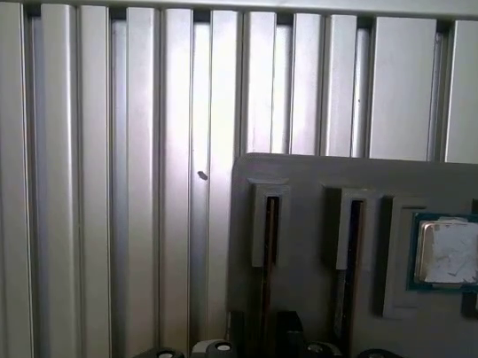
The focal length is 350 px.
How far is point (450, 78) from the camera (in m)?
0.170
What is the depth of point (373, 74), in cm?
16.9
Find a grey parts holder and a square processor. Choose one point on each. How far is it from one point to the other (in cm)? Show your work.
Grey parts holder: pixel (340, 257), depth ≈ 15.2 cm
Square processor: pixel (448, 252), depth ≈ 16.0 cm
Gap in the image plane ≈ 5.3 cm
Depth gap = 16.0 − 15.2 = 0.8 cm
Straight-line distance = √(gap in the image plane² + depth gap²) = √(5.3² + 0.8²) = 5.4 cm
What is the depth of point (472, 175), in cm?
16.8
